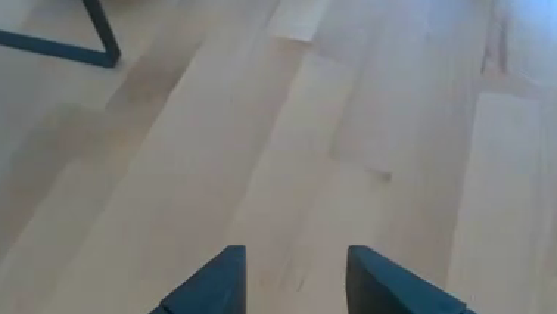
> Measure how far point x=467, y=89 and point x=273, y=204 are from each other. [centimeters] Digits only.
18.2
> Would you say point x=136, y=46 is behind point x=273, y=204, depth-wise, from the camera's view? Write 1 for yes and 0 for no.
1
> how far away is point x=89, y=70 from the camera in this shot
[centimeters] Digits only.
41.9
